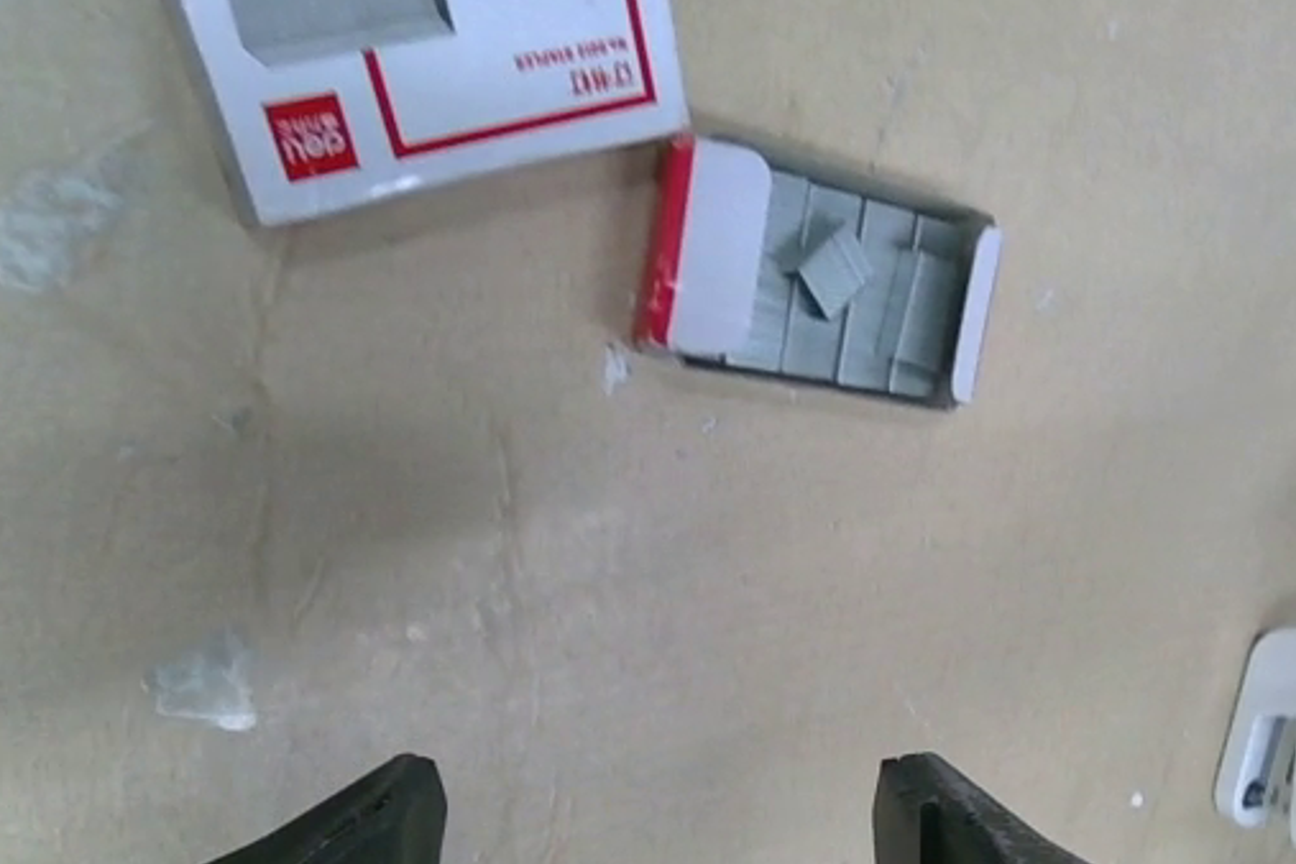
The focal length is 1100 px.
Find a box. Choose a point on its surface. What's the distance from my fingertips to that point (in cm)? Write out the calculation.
Where the fingertips would meet: pixel (671, 779), depth ~ 14.8 cm
Box: pixel (400, 83), depth ~ 15.0 cm
Ahead = object depth - fingertip depth = 15.0 - 14.8 = 0.2 cm
Right of the fingertips ~ -3.8 cm
Down from the fingertips ~ -9.5 cm
Distance = sqrt(ahead**2 + right**2 + down**2) = sqrt(0.2**2 + (-3.8)**2 + (-9.5)**2) = 10.2 cm
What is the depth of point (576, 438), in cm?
19.6
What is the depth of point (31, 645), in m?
0.158
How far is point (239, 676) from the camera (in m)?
0.175
